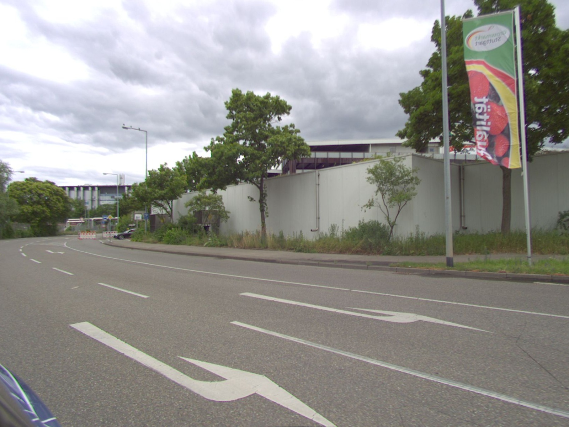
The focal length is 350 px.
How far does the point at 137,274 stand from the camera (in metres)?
11.8

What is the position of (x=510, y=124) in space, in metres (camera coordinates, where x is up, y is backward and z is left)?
(2.70, -10.69, -7.03)

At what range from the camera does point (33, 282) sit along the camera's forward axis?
33.6 feet

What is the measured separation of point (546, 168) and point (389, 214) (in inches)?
299

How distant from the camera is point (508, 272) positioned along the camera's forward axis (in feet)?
30.5

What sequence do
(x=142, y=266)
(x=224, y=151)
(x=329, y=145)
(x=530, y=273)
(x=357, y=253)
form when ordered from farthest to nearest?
(x=329, y=145) → (x=224, y=151) → (x=357, y=253) → (x=142, y=266) → (x=530, y=273)

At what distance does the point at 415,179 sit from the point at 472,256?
4508 millimetres

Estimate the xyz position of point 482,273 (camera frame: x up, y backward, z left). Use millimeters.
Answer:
(-1617, -9594, -5492)

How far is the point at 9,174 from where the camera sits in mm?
60070

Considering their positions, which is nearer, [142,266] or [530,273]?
[530,273]

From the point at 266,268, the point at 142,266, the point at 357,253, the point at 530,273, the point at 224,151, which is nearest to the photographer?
the point at 530,273

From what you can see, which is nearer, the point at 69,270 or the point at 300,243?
the point at 69,270

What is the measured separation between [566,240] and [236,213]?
68.7 ft

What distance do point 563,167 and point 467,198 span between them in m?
4.51

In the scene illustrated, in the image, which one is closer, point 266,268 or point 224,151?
point 266,268

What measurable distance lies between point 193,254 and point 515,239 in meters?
15.5

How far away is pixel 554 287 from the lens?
7.57 meters

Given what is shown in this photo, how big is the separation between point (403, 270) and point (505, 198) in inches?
321

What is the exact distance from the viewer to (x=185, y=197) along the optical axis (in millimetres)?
35781

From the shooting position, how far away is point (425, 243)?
49.1 ft

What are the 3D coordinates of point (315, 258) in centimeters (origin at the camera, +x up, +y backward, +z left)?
(-184, -1479, -132)

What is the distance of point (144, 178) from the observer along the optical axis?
3716 cm

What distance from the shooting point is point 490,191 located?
18.1 meters
